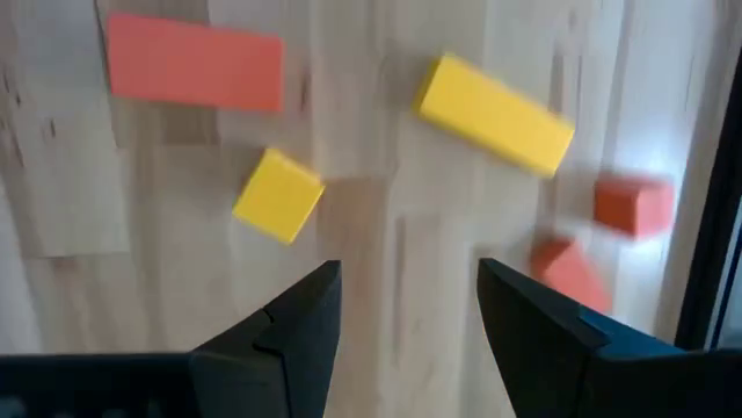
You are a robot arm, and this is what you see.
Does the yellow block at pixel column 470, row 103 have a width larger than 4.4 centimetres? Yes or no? No
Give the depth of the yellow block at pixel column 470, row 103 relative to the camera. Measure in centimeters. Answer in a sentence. The image puts the yellow block at pixel column 470, row 103 at a depth of 18.9 centimetres.
